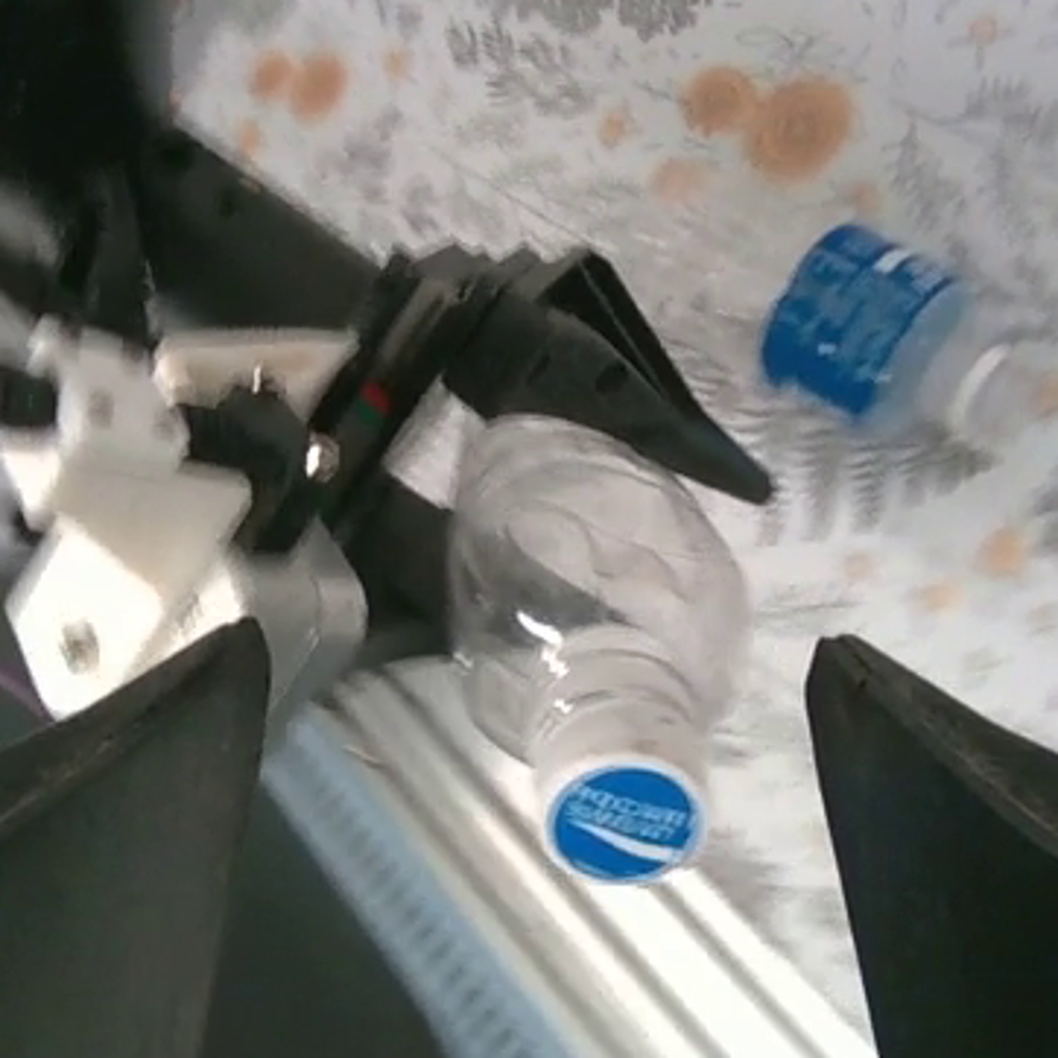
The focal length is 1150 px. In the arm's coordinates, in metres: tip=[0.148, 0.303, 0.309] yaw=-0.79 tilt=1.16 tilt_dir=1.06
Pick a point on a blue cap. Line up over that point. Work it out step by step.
Blue cap: pixel (621, 819)
Going straight down, the gripper lands at: (1001, 719)
Offset right in the picture ≈ -0.013 m
Offset up in the picture ≈ -0.023 m
Picture right, in the arm's axes = (cos(yaw), sin(yaw)) = (cos(-0.79), sin(-0.79)) = (0.704, -0.710)
Picture up, in the arm's axes = (-sin(yaw), cos(yaw)) = (0.710, 0.704)
Move = offset right · picture right + offset up · picture up = -0.013 · (0.704, -0.710) + (-0.023) · (0.710, 0.704) = (-0.025, -0.007) m
Target = tip + move = (0.148, 0.303) + (-0.025, -0.007) = (0.123, 0.296) m
Distance to move = √((-0.025)² + (-0.007)²) = 0.026 m
Lined up already (within 0.02 m)? 0.026 ≥ 0.02, so no
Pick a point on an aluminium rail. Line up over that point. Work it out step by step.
Aluminium rail: pixel (574, 1036)
Going straight down, the gripper lands at: (1001, 719)
Offset right in the picture ≈ -0.171 m
Offset up in the picture ≈ -0.123 m
Picture right, in the arm's axes = (cos(yaw), sin(yaw)) = (cos(-0.79), sin(-0.79)) = (0.704, -0.710)
Picture up, in the arm's axes = (-sin(yaw), cos(yaw)) = (0.710, 0.704)
Move = offset right · picture right + offset up · picture up = -0.171 · (0.704, -0.710) + (-0.123) · (0.710, 0.704) = (-0.208, 0.035) m
Target = tip + move = (0.148, 0.303) + (-0.208, 0.035) = (-0.060, 0.338) m
Distance to move = √((-0.208)² + 0.035²) = 0.211 m
Lined up already (within 0.02 m)? 0.211 ≥ 0.02, so no
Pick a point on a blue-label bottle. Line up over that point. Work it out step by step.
Blue-label bottle: pixel (872, 325)
Going straight down, the gripper lands at: (1001, 719)
Offset right in the picture ≈ -0.020 m
Offset up in the picture ≈ 0.127 m
Picture right, in the arm's axes = (cos(yaw), sin(yaw)) = (cos(-0.79), sin(-0.79)) = (0.704, -0.710)
Picture up, in the arm's axes = (-sin(yaw), cos(yaw)) = (0.710, 0.704)
Move = offset right · picture right + offset up · picture up = -0.020 · (0.704, -0.710) + 0.127 · (0.710, 0.704) = (0.076, 0.104) m
Target = tip + move = (0.148, 0.303) + (0.076, 0.104) = (0.224, 0.407) m
Distance to move = √(0.076² + 0.104²) = 0.129 m
Lined up already (within 0.02 m)? 0.129 ≥ 0.02, so no
